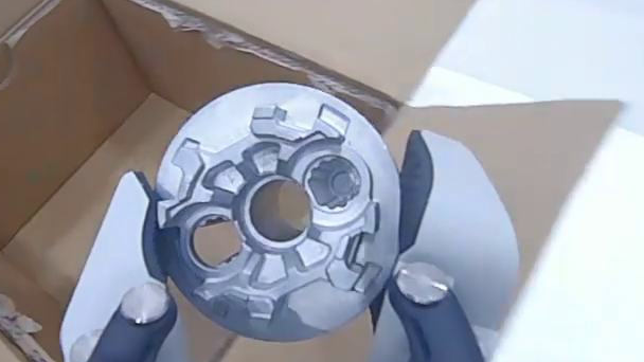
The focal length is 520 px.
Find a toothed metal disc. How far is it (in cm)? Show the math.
Location: (278, 161)
Opposite edges: (278, 83), (278, 340)
Size in pixels = 340 - 83 = 257 px
Actual size ≈ 6.0 cm
Distance from the camera = focal length * actual size / size in pixels = 520 * 6.0 / 257 = 12.1 cm
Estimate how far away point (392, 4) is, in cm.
34.2
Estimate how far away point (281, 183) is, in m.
0.112
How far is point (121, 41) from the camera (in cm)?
49.3
